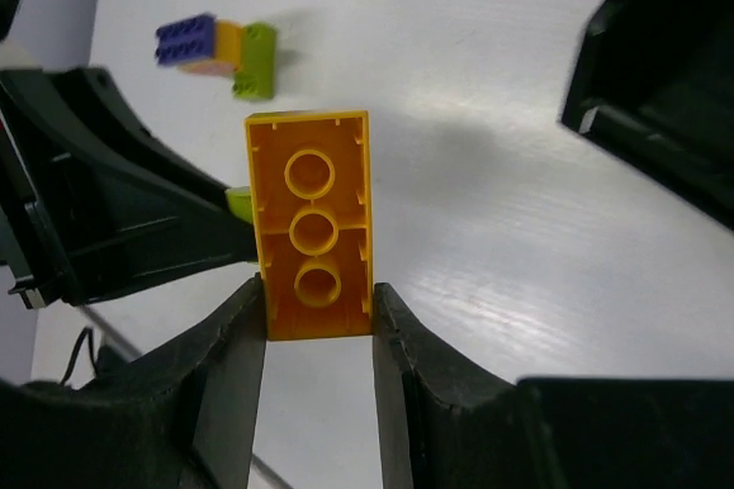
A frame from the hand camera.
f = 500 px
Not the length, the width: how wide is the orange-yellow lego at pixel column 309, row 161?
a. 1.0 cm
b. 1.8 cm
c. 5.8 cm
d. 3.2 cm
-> d.
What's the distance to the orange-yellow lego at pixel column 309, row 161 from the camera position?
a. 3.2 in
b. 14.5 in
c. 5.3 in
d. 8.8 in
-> c.
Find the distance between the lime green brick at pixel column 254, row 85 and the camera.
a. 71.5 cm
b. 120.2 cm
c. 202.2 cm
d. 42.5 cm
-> d.
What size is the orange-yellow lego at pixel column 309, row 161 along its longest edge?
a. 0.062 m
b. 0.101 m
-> a.
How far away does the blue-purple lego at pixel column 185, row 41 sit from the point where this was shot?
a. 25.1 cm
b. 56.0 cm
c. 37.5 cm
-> c.
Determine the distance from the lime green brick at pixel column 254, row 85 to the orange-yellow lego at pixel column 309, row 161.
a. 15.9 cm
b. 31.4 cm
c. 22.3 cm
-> b.
